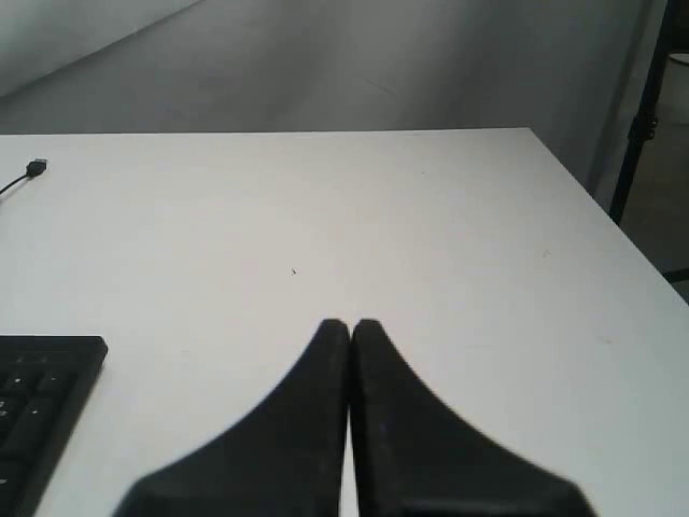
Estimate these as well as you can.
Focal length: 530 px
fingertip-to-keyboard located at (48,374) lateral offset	Left 172 millimeters
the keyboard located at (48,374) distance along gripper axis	166 millimeters
